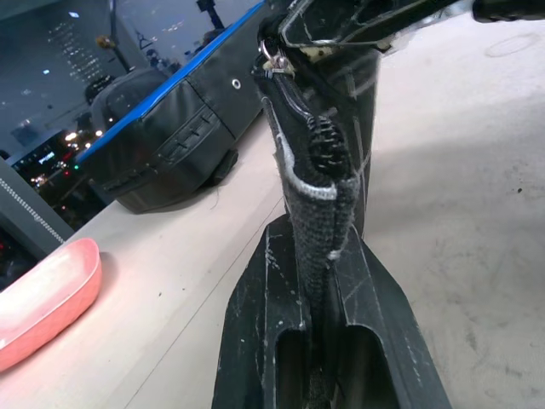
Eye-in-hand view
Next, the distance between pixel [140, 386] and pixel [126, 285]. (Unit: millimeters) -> 137mm
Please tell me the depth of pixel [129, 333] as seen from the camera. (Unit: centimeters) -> 25.2cm
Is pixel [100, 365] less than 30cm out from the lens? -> yes
